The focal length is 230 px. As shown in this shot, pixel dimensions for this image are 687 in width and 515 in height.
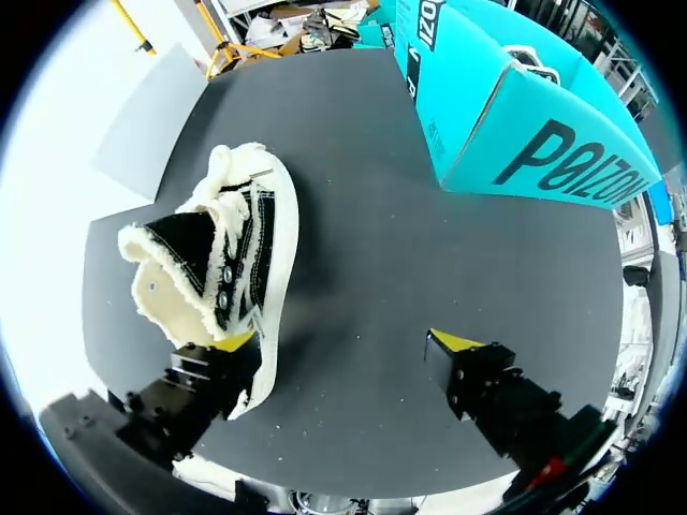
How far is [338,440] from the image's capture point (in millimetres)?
171

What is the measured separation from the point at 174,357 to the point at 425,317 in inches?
7.39

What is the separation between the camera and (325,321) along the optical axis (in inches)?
7.78

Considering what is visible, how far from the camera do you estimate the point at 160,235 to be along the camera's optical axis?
88 millimetres

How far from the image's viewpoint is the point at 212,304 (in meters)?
0.11

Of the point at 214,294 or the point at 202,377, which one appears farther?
the point at 214,294

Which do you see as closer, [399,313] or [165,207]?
[399,313]

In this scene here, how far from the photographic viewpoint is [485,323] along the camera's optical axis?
180mm

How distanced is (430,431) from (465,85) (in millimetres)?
301

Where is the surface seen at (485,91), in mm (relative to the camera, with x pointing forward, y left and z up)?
(87, -83, 97)

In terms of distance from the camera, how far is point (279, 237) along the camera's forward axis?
183 mm

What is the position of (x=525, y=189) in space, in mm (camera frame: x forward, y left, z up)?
(178, -194, 72)

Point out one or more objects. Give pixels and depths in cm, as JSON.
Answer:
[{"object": "teal shoebox", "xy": [515, 129], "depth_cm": 10.2}]

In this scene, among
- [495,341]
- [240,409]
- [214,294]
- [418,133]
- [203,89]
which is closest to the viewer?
[214,294]

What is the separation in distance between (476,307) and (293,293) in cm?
17.4

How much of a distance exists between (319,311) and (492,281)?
17.0 cm

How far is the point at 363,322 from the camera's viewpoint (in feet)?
0.64

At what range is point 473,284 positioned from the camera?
18.9 centimetres
